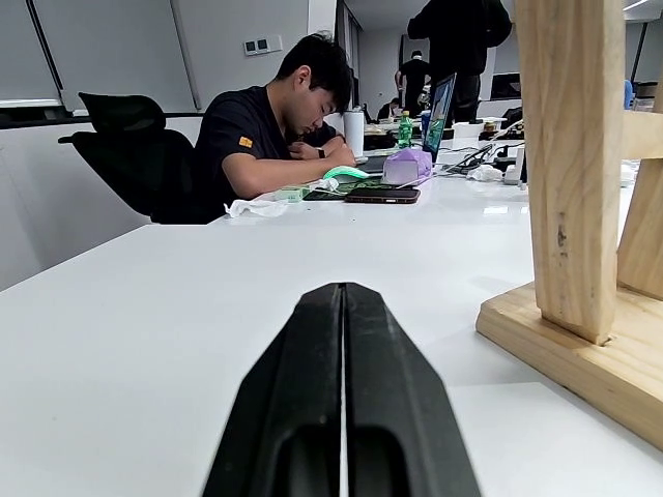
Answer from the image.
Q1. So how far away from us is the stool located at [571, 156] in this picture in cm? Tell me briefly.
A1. Estimated at 14.2 centimeters.

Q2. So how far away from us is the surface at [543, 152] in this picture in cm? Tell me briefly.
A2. Estimated at 15.1 centimeters.

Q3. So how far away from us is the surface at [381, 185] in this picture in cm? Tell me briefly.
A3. Estimated at 73.4 centimeters.

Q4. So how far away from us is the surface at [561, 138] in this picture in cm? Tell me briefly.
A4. Estimated at 14.1 centimeters.

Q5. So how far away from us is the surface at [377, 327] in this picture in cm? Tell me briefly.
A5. Estimated at 6.9 centimeters.

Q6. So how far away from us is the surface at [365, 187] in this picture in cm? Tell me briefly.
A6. Estimated at 69.9 centimeters.

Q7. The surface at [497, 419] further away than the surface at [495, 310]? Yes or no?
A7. No

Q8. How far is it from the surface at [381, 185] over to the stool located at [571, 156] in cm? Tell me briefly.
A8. The distance is about 61.0 centimeters.

